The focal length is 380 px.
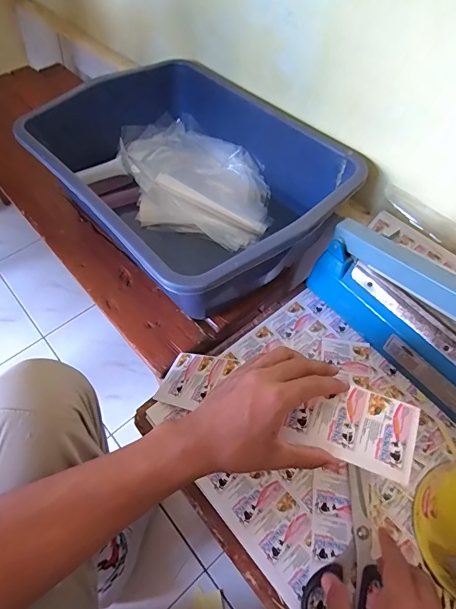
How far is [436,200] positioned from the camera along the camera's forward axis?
1.793 feet

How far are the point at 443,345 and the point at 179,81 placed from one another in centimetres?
67.6

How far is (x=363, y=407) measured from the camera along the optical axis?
14.97 inches

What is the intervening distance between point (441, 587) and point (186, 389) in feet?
1.12

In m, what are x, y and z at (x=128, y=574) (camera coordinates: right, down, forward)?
(-0.169, 0.456, 0.648)

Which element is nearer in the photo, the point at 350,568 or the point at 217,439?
the point at 217,439

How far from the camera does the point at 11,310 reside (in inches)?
38.55

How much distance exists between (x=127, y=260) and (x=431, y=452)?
1.724 ft

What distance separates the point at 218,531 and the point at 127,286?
14.85 inches

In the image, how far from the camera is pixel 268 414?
32.9 centimetres

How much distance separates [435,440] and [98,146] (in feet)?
2.46

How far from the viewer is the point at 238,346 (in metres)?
0.55

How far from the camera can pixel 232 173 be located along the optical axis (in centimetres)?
74.7

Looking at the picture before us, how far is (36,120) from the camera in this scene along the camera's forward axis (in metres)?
0.65

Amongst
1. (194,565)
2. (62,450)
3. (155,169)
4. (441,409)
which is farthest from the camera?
(155,169)

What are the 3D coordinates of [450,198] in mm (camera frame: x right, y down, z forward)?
(308, -147, 529)

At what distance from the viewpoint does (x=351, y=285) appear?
533mm

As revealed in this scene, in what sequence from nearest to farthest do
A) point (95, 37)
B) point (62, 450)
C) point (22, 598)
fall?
point (22, 598), point (62, 450), point (95, 37)

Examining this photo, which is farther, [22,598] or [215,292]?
[215,292]

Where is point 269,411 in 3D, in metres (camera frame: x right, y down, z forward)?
(0.036, 0.092, 0.329)

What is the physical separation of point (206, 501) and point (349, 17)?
647mm

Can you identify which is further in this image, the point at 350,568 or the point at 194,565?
the point at 194,565

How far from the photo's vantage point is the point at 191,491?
17.91 inches
